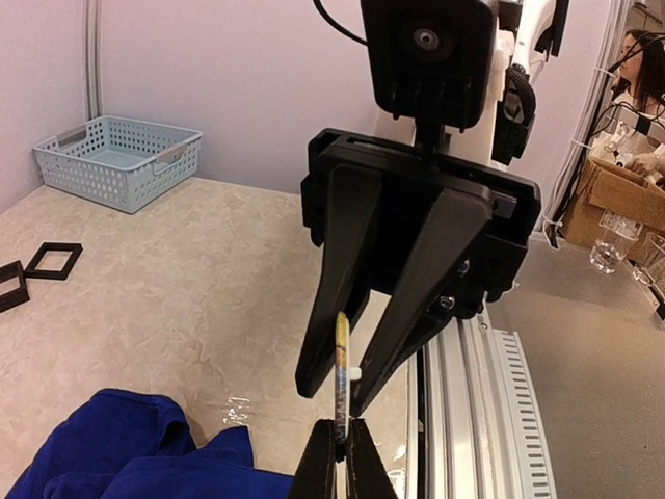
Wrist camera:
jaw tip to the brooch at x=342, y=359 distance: 2.5 cm
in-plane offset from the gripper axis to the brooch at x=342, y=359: right: 0.2 cm, up: 2.4 cm
